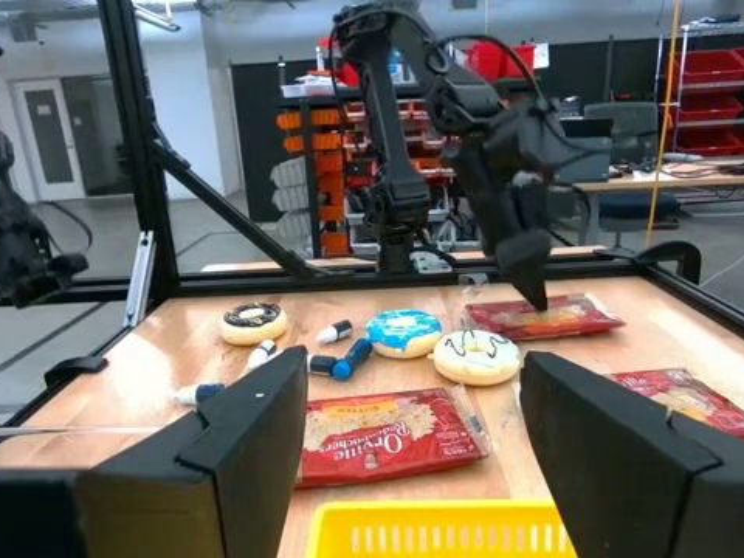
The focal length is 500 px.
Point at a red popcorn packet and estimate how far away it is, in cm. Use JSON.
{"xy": [575, 316], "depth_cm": 59.1}
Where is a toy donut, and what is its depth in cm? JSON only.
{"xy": [256, 323], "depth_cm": 59.8}
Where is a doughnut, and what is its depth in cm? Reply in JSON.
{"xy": [403, 330], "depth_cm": 53.9}
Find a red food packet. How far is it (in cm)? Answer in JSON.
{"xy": [668, 385], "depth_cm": 42.3}
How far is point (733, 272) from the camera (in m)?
3.148
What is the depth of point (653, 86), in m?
3.730
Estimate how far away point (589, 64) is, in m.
3.696
